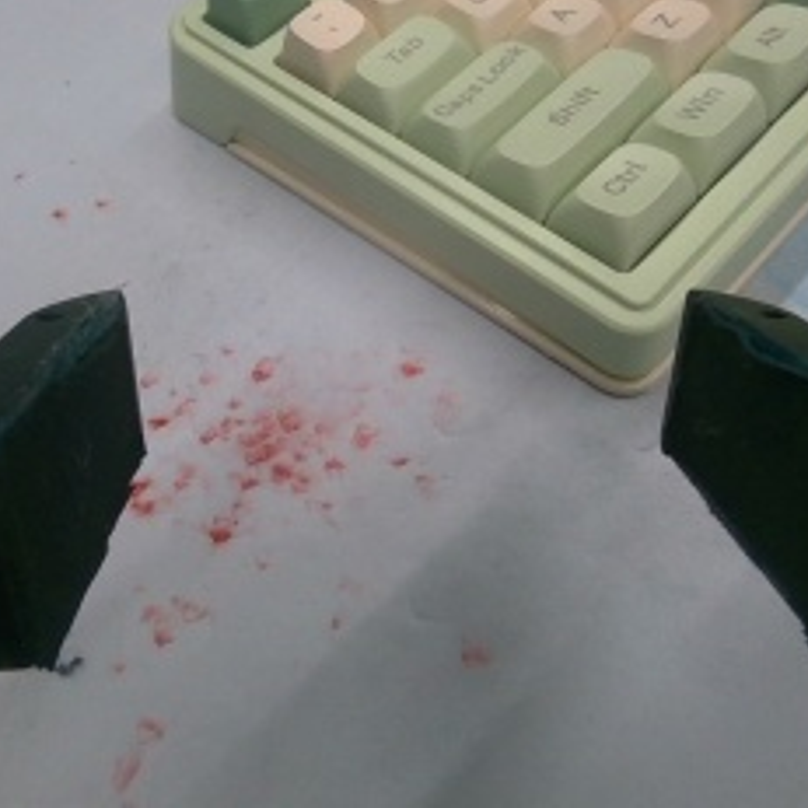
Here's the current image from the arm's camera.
Edge to edge, how wide is the Ctrl key seen at (634,197) in metres? Number only.
Answer:
0.022
